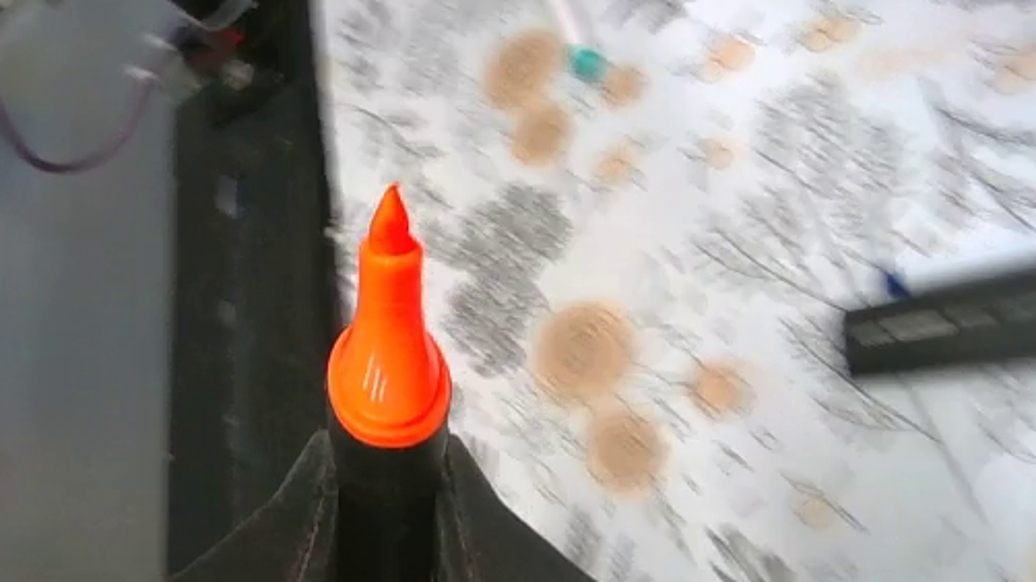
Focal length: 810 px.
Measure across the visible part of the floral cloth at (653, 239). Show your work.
Actual size ≈ 26.4 cm
Opposite edges: (341, 239), (1014, 239)
Apparent size = 1014 - 341 = 673 px
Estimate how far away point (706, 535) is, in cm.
25.4
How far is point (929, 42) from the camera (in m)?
0.256
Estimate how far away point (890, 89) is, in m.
0.260
